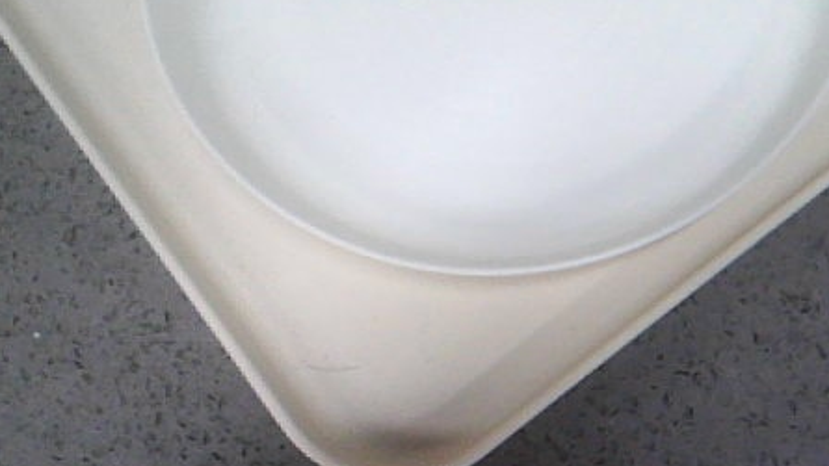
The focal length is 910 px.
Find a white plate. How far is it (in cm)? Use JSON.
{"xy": [495, 110], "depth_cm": 24.2}
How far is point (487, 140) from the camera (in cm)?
24.0
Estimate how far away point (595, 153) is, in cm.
23.7
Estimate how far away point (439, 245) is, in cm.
23.1
